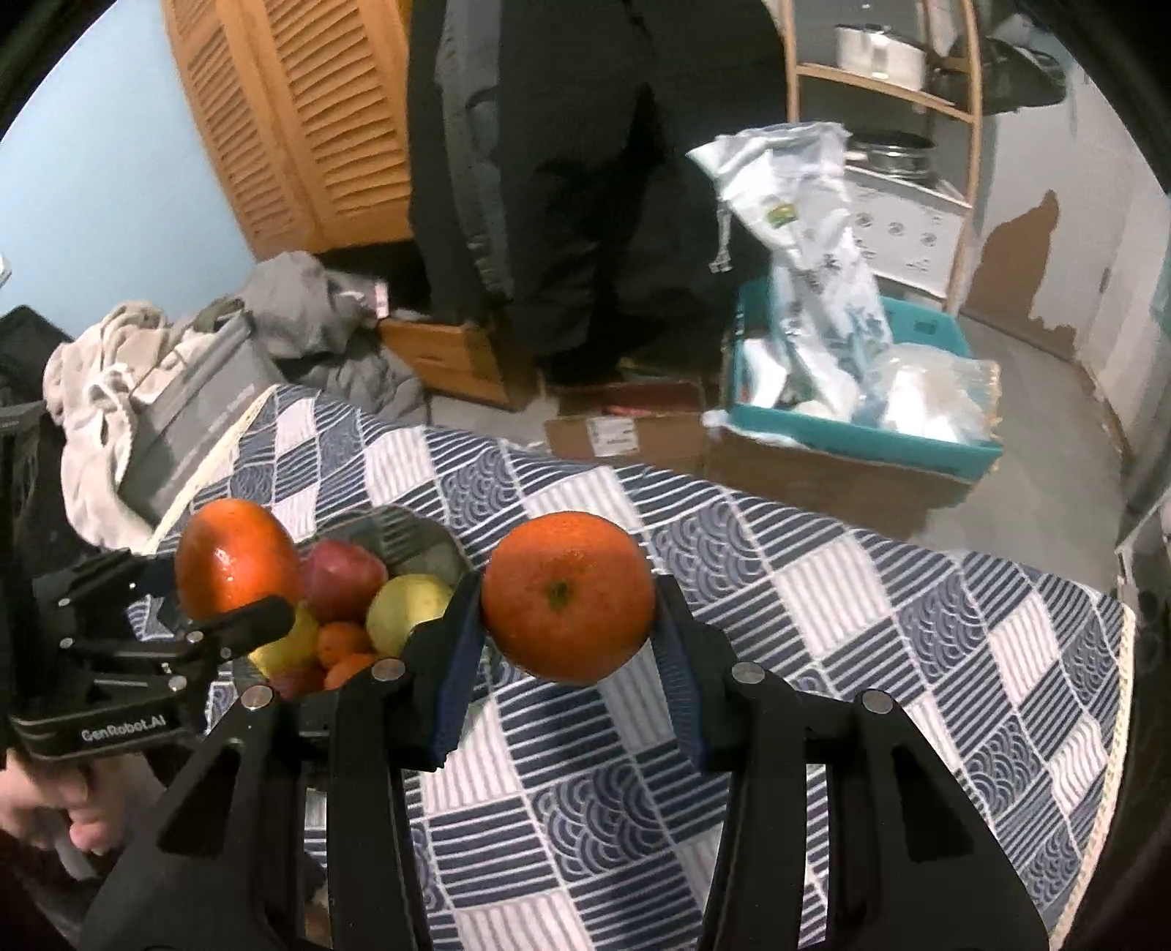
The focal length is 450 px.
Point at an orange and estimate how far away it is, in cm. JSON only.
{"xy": [567, 592], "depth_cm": 9.5}
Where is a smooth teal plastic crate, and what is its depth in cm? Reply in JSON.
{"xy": [913, 325], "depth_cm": 49.4}
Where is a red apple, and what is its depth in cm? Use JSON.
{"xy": [343, 576], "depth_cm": 31.0}
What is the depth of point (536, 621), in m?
0.095
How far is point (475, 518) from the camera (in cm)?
37.8
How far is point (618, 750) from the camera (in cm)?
25.0
